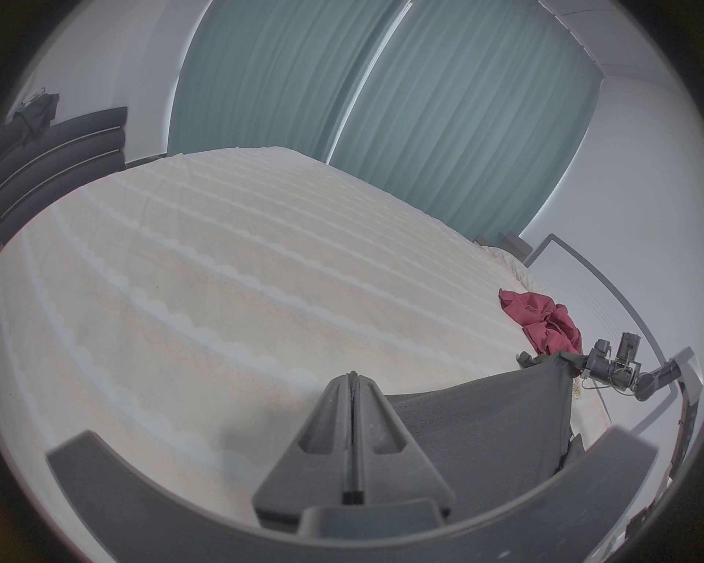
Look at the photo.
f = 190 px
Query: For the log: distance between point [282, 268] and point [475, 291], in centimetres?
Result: 50.7 cm
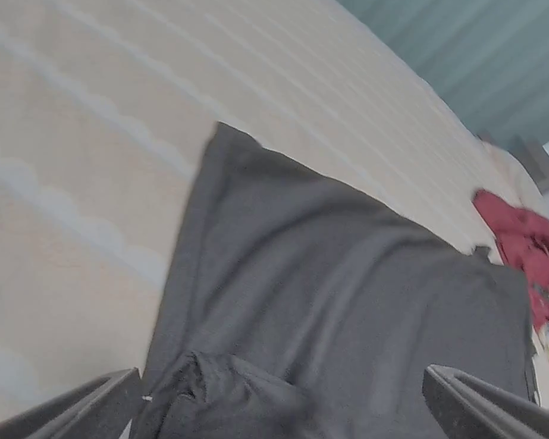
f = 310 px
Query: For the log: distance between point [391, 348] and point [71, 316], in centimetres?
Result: 21.9 cm
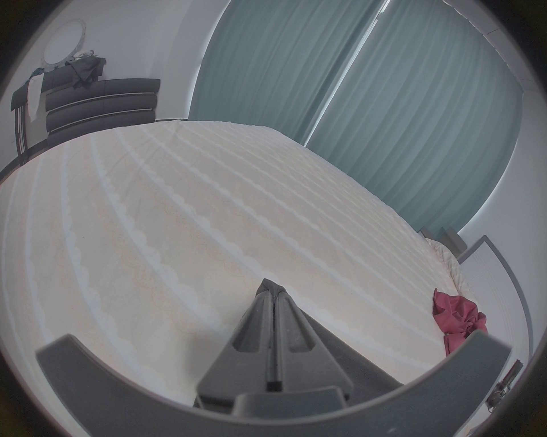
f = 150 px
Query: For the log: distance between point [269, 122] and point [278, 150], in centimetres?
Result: 94.1 cm
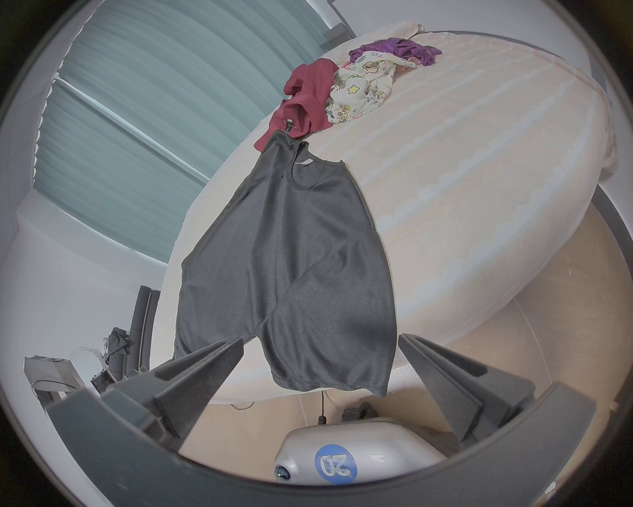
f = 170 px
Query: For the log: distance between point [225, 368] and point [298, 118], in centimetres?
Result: 43.9 cm
